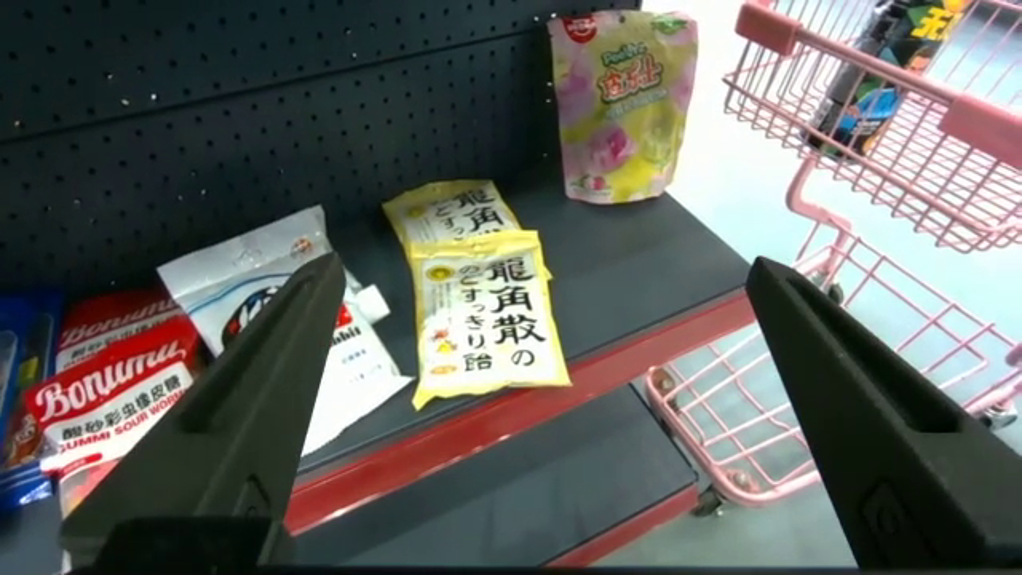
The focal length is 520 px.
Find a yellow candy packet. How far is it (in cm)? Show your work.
Pixel: (484, 318)
Edge pixels: (418, 325), (549, 305)
Size in pixels = √((549 − 418)² + (325 − 305)²) = 133 px
True size ≈ 12.1 cm
Distance from the camera = focal length × true size / size in pixels = 520 × 12.1 / 133 = 47.3 cm
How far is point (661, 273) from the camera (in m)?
0.547
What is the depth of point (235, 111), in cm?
47.7
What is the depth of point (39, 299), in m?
0.492
